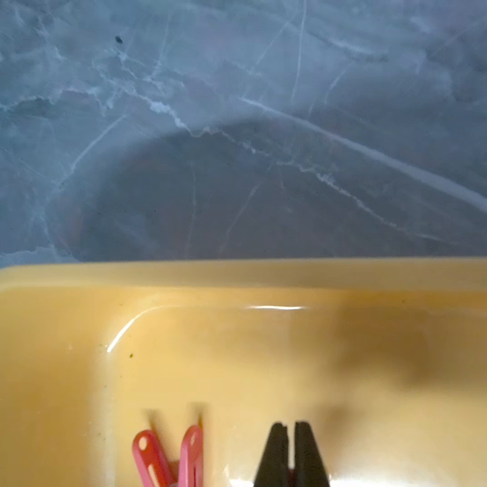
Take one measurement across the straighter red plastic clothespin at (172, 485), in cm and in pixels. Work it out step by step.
True size ≈ 2.7 cm
Edge pixels: (143, 485), (202, 485)
Apparent size = 202 − 143 = 59 px
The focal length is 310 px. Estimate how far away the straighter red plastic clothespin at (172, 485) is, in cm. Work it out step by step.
Depth = focal length × true size / apparent size = 310 × 2.7 / 59 = 14.2 cm
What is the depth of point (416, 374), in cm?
11.7
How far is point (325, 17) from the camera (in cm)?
12.8
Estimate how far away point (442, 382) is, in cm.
11.5
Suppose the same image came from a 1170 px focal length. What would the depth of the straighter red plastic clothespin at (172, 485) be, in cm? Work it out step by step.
Depth = focal length × true size / apparent size = 1170 × 2.7 / 59 = 53.5 cm
